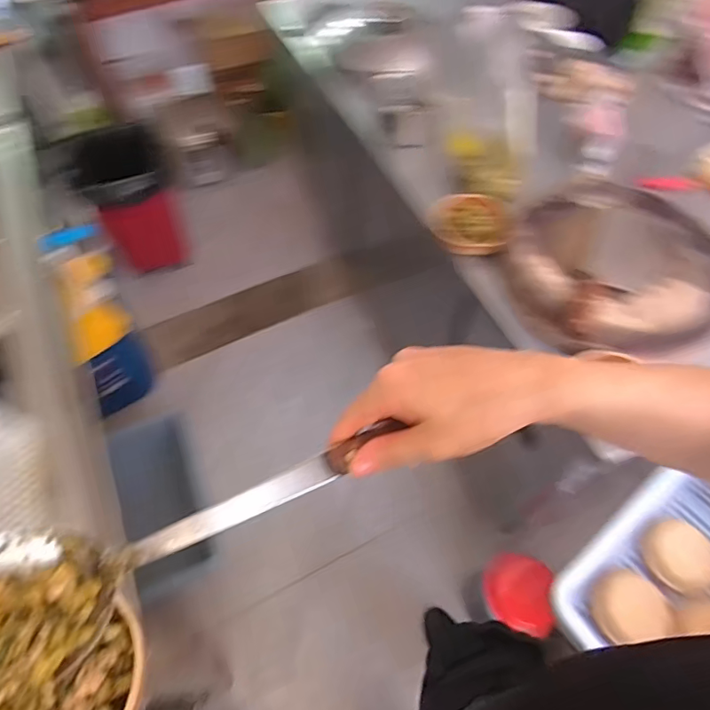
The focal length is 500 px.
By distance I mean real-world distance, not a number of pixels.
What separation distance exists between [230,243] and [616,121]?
1.244 m

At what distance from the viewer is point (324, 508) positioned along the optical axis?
1543mm

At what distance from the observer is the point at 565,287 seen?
708 millimetres

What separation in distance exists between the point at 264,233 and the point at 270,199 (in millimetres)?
119

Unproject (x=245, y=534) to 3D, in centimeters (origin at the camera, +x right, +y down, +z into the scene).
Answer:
(-32.3, 52.7, 148.1)

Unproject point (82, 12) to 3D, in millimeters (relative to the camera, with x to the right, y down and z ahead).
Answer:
(-1002, -1257, 1778)

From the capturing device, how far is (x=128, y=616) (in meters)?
0.339

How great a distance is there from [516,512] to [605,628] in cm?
43.6

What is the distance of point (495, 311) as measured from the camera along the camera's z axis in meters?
0.775

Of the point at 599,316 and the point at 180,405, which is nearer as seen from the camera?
the point at 599,316

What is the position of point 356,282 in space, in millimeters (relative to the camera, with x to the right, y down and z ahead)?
(4, -236, 1599)

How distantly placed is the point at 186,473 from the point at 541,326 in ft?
4.128

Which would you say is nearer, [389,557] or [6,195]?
[6,195]

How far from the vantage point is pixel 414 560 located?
146.3cm

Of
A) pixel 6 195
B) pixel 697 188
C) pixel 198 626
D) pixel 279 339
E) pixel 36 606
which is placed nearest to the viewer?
pixel 36 606

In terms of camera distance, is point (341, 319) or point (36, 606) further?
point (341, 319)

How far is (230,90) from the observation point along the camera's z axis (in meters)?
2.142

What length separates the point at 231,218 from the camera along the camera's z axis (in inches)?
67.18

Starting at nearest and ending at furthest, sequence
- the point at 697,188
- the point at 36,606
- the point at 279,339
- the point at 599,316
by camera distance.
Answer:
the point at 36,606, the point at 599,316, the point at 697,188, the point at 279,339

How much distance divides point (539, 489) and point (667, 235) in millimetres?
636

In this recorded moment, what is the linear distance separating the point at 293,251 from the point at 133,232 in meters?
0.528

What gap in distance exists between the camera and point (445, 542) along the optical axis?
1433 millimetres

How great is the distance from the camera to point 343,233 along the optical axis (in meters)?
1.575
